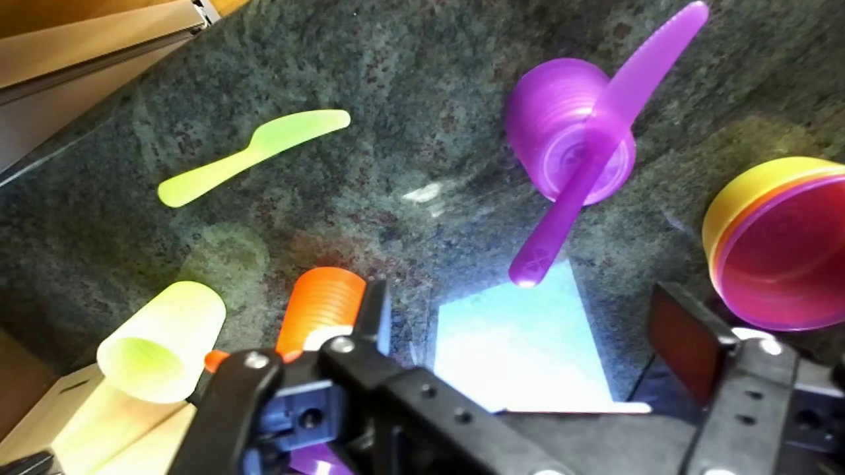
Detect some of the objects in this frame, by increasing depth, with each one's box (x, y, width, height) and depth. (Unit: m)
- purple plastic cup: [504, 58, 132, 147]; 0.270 m
- yellow bowl: [702, 157, 143, 119]; 0.324 m
- yellow-green plastic knife: [158, 110, 193, 98]; 0.360 m
- purple plastic cup: [713, 175, 132, 156]; 0.362 m
- orange plastic cup: [276, 267, 90, 95]; 0.395 m
- yellow-green plastic cup: [97, 281, 129, 123]; 0.402 m
- cardboard box: [0, 364, 186, 111]; 0.434 m
- cardboard box: [0, 330, 58, 110]; 0.508 m
- cardboard box: [0, 0, 205, 172]; 0.715 m

